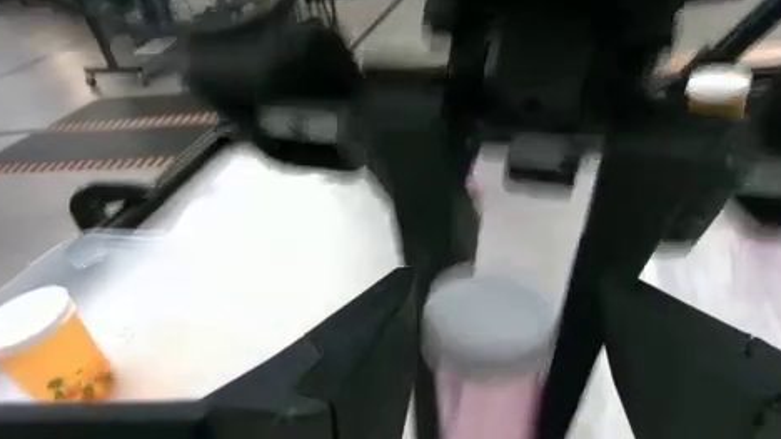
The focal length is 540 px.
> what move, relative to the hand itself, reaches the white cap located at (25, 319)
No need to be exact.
10in left, 4in down, 6in forward.
